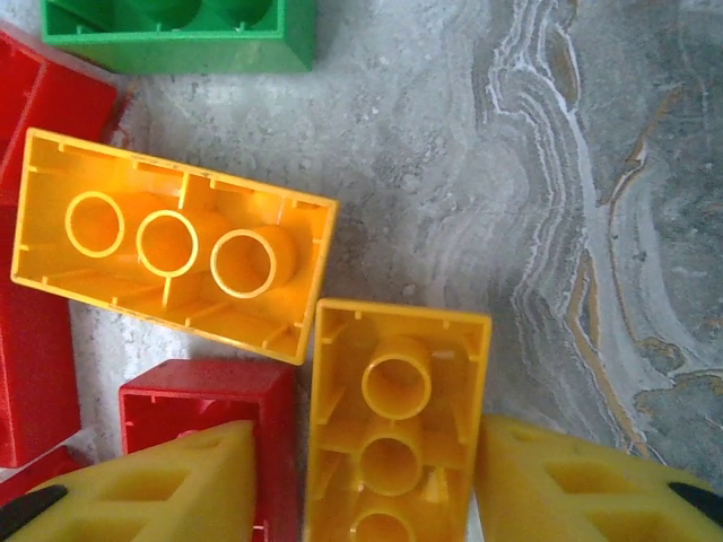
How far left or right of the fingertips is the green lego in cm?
4.4 cm left.
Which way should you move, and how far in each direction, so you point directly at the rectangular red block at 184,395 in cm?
3.7 cm left, then 1.1 cm up.
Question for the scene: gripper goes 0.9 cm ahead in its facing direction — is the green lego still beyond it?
Yep.
